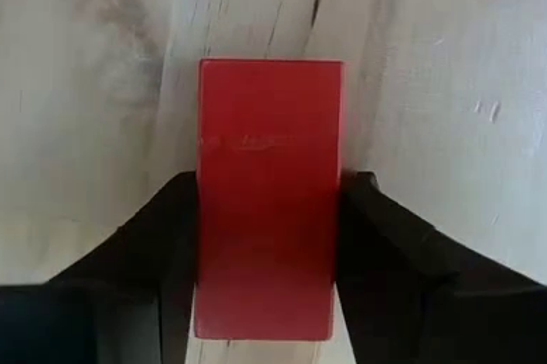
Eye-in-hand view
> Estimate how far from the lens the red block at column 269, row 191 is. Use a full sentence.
The range from the camera to the red block at column 269, row 191 is 9.0 centimeters.
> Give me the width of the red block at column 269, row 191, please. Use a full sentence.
The estimated width of the red block at column 269, row 191 is 2.7 centimeters.
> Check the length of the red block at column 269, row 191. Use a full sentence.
The true length of the red block at column 269, row 191, not its pixel size, is 5.6 centimeters.
